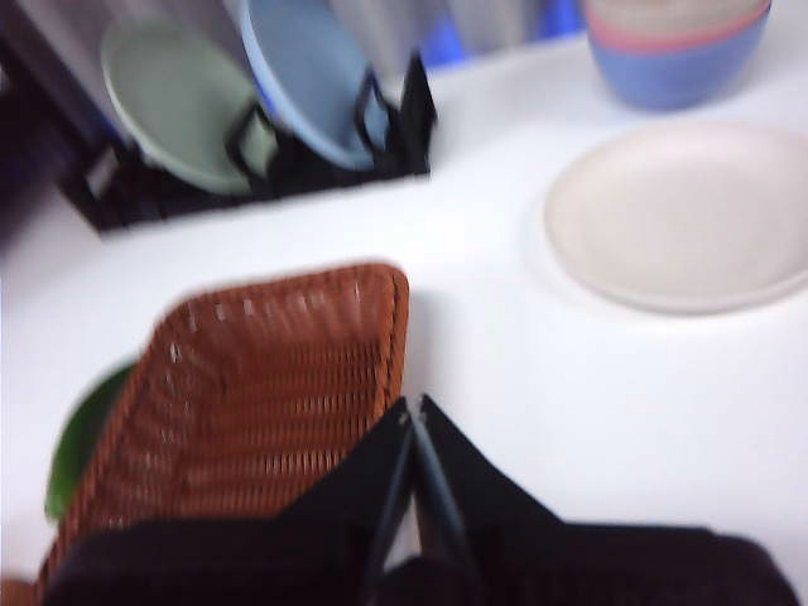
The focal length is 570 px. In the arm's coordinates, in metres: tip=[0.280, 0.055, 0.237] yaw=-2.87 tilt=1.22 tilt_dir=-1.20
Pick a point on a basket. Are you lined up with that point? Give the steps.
Basket: at (253, 403)
Where the gripper would land if it went straight down: below the picture
Error right in the picture: about -0.173 m
Error up in the picture: about 0.180 m
Picture right, in the arm's axes = (cos(yaw), sin(yaw)) = (cos(-2.87), sin(-2.87)) = (-0.963, -0.268)
Picture up, in the arm's axes = (-sin(yaw), cos(yaw)) = (0.268, -0.963)
Move = error right * picture right + error up * picture up = -0.173 * (-0.963, -0.268) + 0.180 * (0.268, -0.963) = (0.215, -0.127) m
Goal = tip + move = (0.280, 0.055) + (0.215, -0.127) = (0.495, -0.072) m
Length of the move = sqrt(0.215^2 + (-0.127)^2) = 0.250 m
Lined up (within 0.02 m)? 0.250 >= 0.02, so no
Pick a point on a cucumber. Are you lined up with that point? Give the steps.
Cucumber: at (77, 443)
Where the gripper would land if it went straight down: below the picture
Error right in the picture: about -0.269 m
Error up in the picture: about 0.134 m
Picture right, in the arm's axes = (cos(yaw), sin(yaw)) = (cos(-2.87), sin(-2.87)) = (-0.963, -0.268)
Picture up, in the arm's axes = (-sin(yaw), cos(yaw)) = (0.268, -0.963)
Move = error right * picture right + error up * picture up = -0.269 * (-0.963, -0.268) + 0.134 * (0.268, -0.963) = (0.295, -0.057) m
Goal = tip + move = (0.280, 0.055) + (0.295, -0.057) = (0.575, -0.002) m
Length of the move = sqrt(0.295^2 + (-0.057)^2) = 0.300 m
Lined up (within 0.02 m)? 0.300 >= 0.02, so no
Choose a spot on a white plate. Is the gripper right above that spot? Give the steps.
White plate: at (682, 215)
Where the gripper would land if it went straight down: below the picture
Error right in the picture: about 0.163 m
Error up in the picture: about 0.287 m
Picture right, in the arm's axes = (cos(yaw), sin(yaw)) = (cos(-2.87), sin(-2.87)) = (-0.963, -0.268)
Picture up, in the arm's axes = (-sin(yaw), cos(yaw)) = (0.268, -0.963)
Move = error right * picture right + error up * picture up = 0.163 * (-0.963, -0.268) + 0.287 * (0.268, -0.963) = (-0.080, -0.320) m
Goal = tip + move = (0.280, 0.055) + (-0.080, -0.320) = (0.200, -0.265) m
Length of the move = sqrt((-0.080)^2 + (-0.320)^2) = 0.330 m
Lined up (within 0.02 m)? 0.330 >= 0.02, so no
